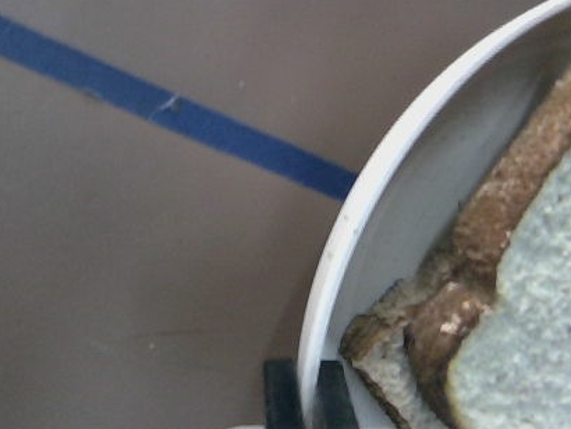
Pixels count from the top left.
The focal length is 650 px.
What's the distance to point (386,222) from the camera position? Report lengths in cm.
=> It's roughly 18.0 centimeters from the lens.
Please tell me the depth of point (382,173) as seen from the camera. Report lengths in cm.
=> It's 16.0 centimeters away.
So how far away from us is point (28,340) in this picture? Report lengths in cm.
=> That's 19.2 centimeters.
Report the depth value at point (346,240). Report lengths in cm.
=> Roughly 16.0 centimeters from the viewpoint.
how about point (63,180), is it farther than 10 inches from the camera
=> nope
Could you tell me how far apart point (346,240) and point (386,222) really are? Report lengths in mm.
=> Estimated: 25 millimeters.
